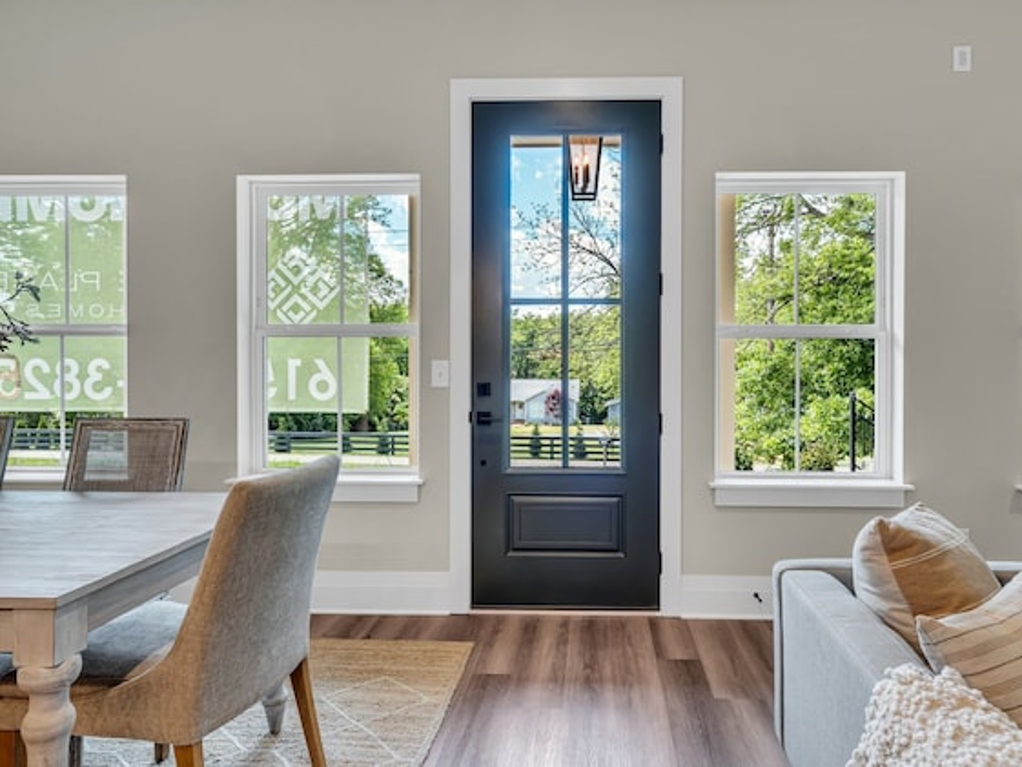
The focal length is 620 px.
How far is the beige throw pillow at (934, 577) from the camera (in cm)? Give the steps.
Endpoints: (877, 516), (954, 614)
Physical size ≈ 24.6 cm
Size in pixels = √((954 − 877)² + (614 − 516)²) = 125 px
Distance from the camera = focal length × physical size / size in pixels = 620 × 24.6 / 125 = 122.0 cm
